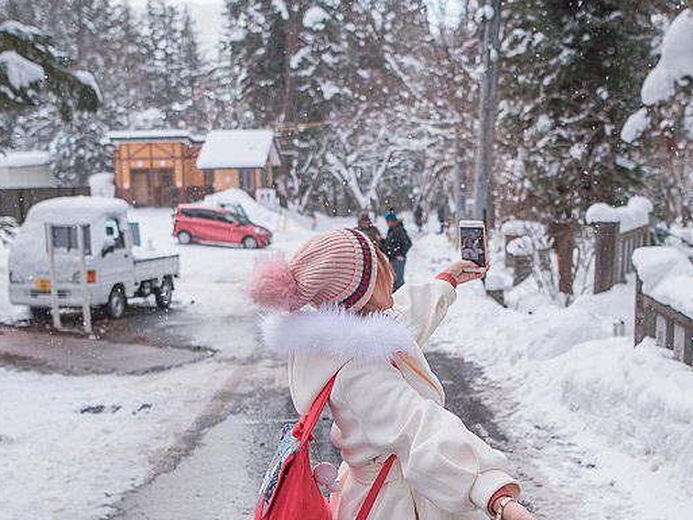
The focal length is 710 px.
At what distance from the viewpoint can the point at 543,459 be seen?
542 centimetres

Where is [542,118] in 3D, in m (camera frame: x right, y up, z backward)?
(3.82, 2.74, -13.86)

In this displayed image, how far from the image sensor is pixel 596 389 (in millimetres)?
6214

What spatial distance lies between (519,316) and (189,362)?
4751mm

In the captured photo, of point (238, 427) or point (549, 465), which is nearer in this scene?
point (549, 465)

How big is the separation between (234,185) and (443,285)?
1576 inches

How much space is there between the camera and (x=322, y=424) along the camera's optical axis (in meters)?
6.88

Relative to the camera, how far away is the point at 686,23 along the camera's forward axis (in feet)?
30.3

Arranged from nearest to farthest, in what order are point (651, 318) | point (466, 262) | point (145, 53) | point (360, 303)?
point (360, 303) < point (466, 262) < point (651, 318) < point (145, 53)

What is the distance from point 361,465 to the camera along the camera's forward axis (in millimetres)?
2263

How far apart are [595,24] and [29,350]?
11.1m

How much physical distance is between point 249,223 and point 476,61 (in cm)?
1249

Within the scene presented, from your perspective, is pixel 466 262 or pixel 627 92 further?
pixel 627 92

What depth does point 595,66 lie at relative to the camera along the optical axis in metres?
13.4

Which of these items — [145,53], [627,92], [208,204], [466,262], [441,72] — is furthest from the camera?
[145,53]

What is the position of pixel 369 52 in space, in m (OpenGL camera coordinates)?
(0.83, 7.29, -25.44)

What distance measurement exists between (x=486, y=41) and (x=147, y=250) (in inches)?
339

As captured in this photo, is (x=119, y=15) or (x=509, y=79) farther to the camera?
(x=119, y=15)

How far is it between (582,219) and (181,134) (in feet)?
109

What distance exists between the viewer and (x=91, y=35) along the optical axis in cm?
5629

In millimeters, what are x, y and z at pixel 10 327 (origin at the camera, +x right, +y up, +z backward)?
(-5800, -1182, -12410)

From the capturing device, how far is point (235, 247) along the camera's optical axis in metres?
29.4

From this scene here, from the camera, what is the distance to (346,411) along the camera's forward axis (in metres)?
2.23
